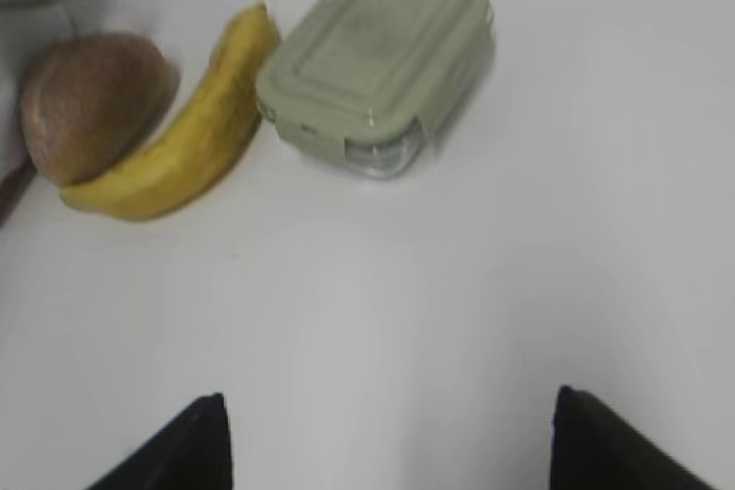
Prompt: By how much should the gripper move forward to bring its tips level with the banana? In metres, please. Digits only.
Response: 0.305

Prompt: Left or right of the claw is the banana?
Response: left

